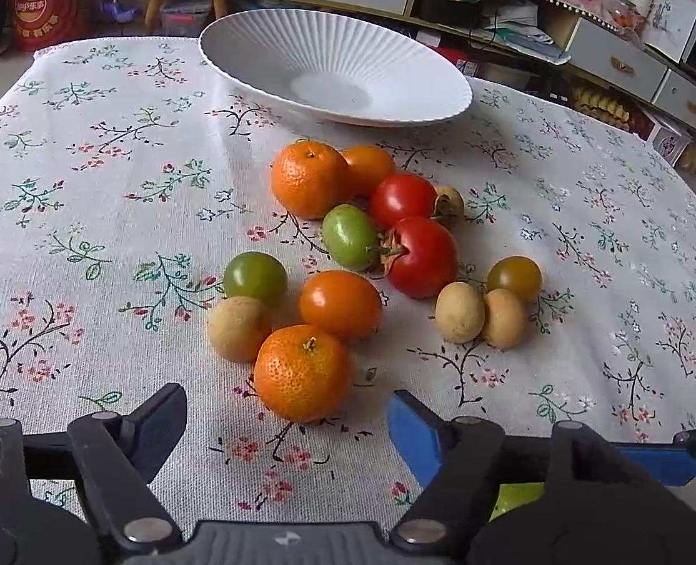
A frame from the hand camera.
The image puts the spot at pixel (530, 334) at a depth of 9.2 inches.
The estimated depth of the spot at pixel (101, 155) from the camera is 9.7 inches.
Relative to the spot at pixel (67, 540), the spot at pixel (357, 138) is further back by 10.4 inches.
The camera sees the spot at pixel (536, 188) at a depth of 13.4 inches.
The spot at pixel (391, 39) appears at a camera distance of 15.1 inches.
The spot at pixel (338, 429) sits 6.9 inches from the camera.
